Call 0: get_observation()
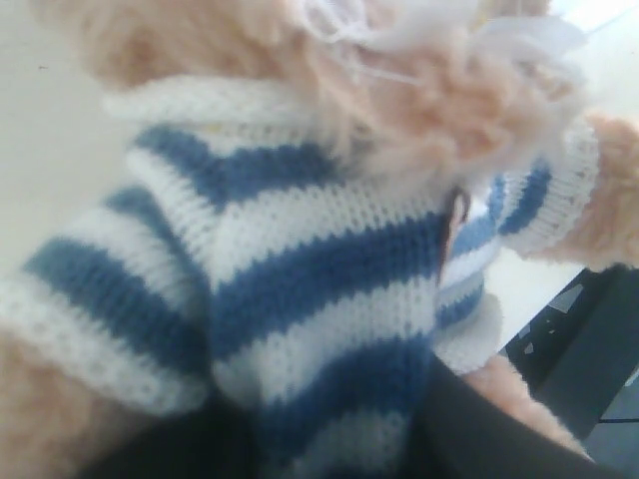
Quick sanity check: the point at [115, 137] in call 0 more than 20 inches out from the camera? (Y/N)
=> N
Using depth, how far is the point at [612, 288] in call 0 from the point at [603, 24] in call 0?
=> approximately 9.3 inches
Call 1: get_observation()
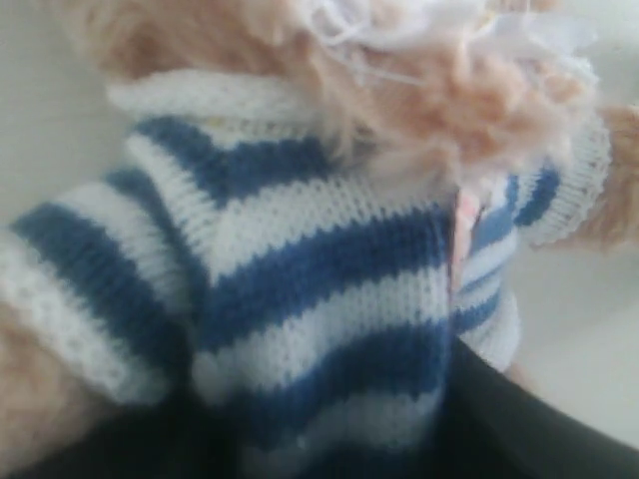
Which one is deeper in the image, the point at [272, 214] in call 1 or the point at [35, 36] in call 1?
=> the point at [35, 36] in call 1
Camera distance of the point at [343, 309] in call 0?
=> approximately 3.3 inches
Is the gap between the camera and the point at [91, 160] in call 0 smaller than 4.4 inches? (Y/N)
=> N
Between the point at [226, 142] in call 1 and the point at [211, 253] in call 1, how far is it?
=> approximately 0.7 inches
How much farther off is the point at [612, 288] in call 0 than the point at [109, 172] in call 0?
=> approximately 9.1 inches
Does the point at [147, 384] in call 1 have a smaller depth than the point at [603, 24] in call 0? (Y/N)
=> Y
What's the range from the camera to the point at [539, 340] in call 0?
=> approximately 19.2 inches
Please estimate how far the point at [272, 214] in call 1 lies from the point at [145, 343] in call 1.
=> approximately 1.2 inches
